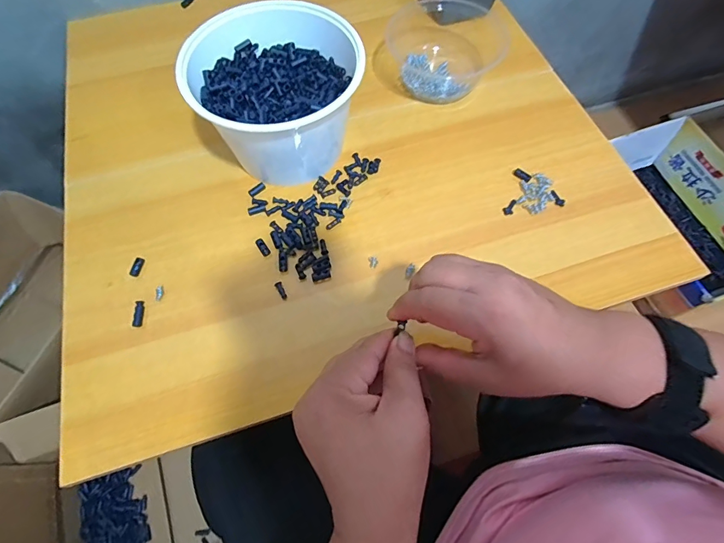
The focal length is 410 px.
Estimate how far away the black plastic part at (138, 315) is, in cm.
38.1
